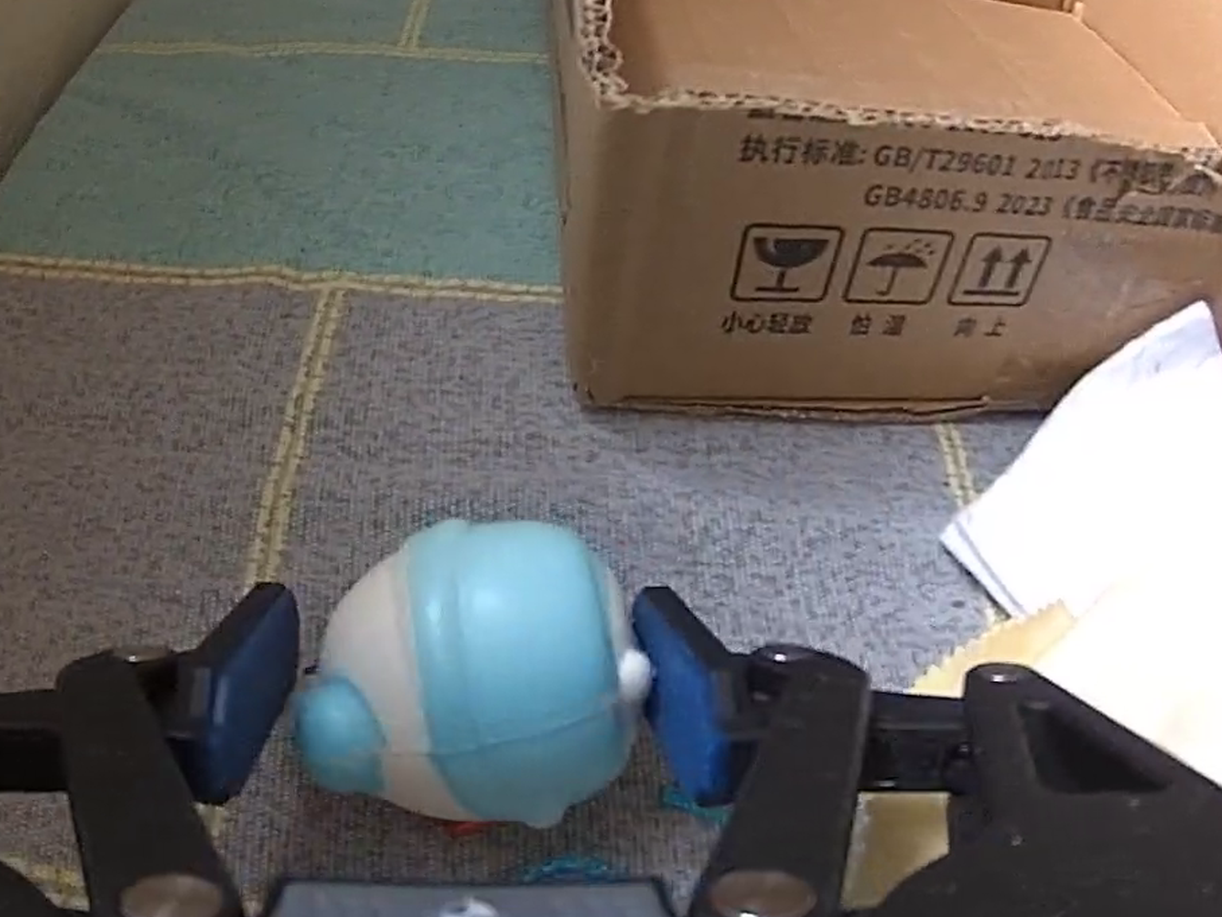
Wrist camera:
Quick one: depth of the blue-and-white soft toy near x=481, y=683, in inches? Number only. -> 4.8
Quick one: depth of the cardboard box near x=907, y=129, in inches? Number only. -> 6.4
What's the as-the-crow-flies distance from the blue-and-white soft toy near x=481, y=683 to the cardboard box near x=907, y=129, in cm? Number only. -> 11.8
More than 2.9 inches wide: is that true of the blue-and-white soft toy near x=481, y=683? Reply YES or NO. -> NO.
